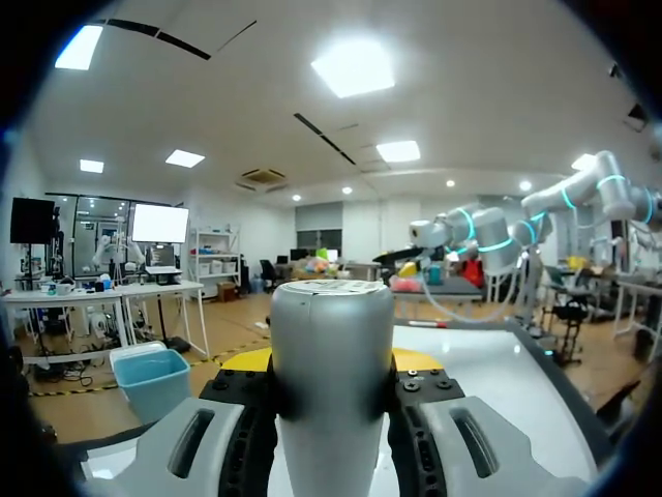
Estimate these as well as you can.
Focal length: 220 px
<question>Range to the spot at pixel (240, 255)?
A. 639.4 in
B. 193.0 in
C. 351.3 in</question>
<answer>B.</answer>
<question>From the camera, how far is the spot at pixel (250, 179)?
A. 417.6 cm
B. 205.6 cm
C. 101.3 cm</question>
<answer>A.</answer>
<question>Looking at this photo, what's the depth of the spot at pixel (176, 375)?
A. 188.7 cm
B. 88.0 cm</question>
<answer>B.</answer>
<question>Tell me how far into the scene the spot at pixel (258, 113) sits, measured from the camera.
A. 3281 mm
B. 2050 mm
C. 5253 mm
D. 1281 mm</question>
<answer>B.</answer>
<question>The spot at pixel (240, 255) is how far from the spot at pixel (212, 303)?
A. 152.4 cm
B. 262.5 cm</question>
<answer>A.</answer>
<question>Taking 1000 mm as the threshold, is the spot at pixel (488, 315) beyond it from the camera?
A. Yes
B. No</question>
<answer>A.</answer>
